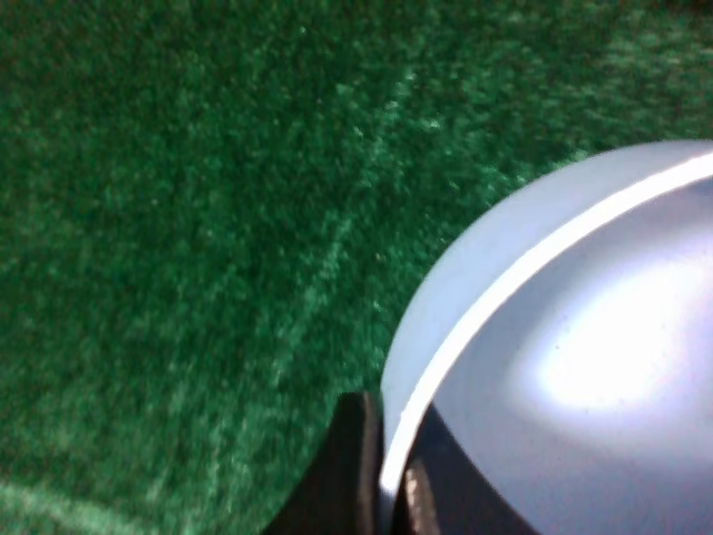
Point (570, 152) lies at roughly 15.5 cm from the camera.
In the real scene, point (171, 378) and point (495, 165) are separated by 9.9 cm, point to point.
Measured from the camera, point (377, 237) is 16.4 cm away.
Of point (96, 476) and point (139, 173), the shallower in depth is point (139, 173).
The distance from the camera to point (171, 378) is 17.9 cm.
